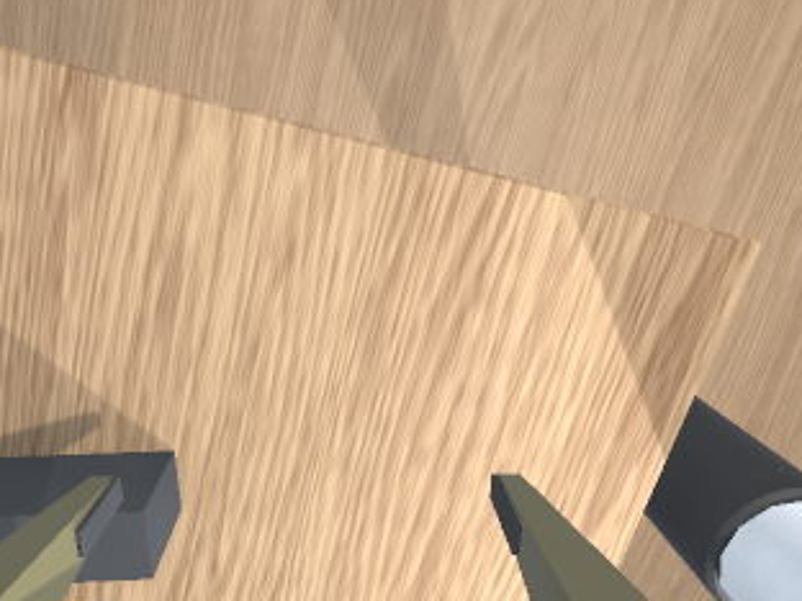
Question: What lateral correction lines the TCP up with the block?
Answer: left 14.4 centimetres

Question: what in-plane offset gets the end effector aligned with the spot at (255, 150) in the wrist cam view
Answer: left 3.5 centimetres, up 6.9 centimetres

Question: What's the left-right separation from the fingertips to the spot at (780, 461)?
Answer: right 26.5 centimetres

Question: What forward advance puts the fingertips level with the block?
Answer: around 13.4 centimetres

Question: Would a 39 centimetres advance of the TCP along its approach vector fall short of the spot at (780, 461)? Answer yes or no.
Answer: no

